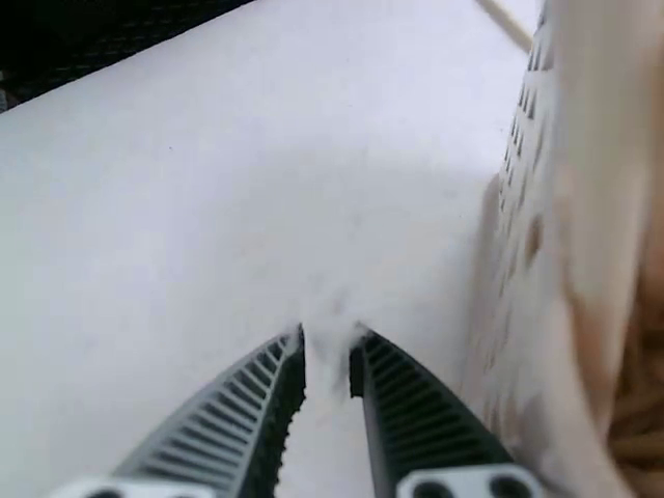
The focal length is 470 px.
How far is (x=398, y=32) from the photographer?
286mm

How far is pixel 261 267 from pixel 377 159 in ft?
0.278

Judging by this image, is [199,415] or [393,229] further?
[393,229]

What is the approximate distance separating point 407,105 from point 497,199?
77mm

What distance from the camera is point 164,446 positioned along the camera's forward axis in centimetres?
8.8

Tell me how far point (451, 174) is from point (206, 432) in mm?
187

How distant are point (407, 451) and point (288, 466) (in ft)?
0.407

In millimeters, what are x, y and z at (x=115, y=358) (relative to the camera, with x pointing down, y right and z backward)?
(53, -106, -229)

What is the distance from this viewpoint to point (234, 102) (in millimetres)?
286

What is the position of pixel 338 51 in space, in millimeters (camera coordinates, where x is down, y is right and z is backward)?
(-122, 3, -288)

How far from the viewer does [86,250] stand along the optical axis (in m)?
0.259

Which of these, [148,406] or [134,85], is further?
[134,85]

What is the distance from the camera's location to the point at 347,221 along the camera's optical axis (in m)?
0.240

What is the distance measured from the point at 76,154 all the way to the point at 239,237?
0.421 feet

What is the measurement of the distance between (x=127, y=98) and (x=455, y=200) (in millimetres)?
218

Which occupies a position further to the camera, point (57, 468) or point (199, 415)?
point (57, 468)

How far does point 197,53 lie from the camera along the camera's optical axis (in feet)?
1.009

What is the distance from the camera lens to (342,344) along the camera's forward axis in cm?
21.2

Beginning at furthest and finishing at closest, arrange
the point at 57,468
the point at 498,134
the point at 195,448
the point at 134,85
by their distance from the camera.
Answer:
1. the point at 134,85
2. the point at 498,134
3. the point at 57,468
4. the point at 195,448

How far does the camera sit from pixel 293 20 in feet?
0.996

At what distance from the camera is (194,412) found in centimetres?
9.8

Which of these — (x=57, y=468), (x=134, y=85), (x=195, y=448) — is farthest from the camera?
(x=134, y=85)

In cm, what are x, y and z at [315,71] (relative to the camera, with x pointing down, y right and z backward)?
(-10.9, -1.0, -28.5)
